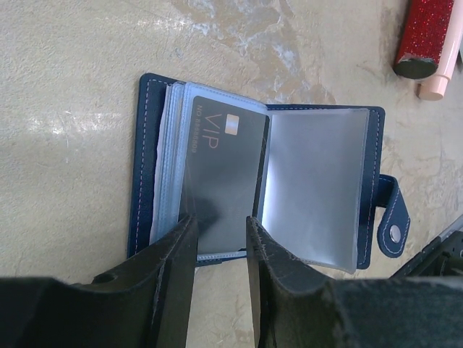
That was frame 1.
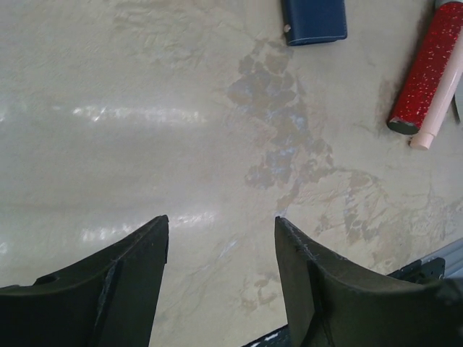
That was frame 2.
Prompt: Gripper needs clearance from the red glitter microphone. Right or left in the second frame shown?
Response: left

